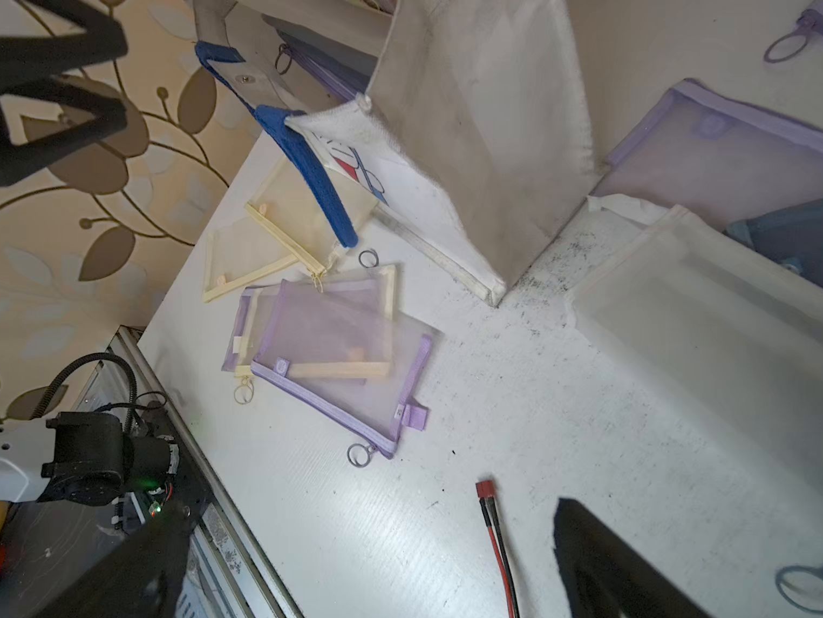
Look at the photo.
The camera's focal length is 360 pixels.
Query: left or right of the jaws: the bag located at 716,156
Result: Going by the photo, right.
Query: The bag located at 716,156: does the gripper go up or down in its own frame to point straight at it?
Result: Move up.
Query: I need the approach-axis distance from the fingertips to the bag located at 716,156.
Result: 25.0 cm forward.
